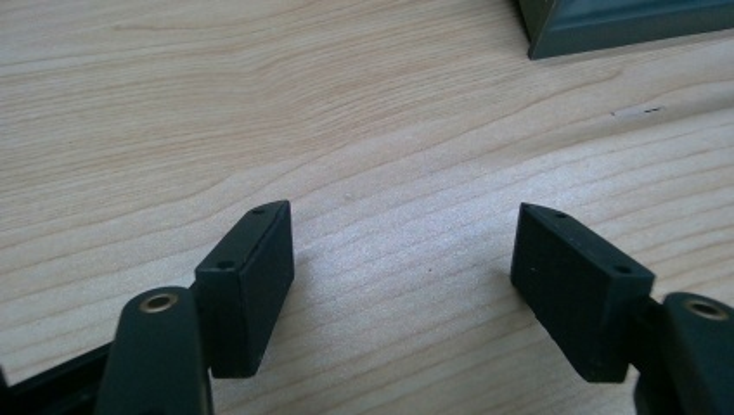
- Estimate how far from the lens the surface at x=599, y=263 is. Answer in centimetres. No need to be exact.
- about 7 centimeters
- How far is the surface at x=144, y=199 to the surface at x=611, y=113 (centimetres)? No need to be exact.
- about 17 centimeters
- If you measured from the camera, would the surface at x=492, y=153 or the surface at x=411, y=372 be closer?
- the surface at x=411, y=372
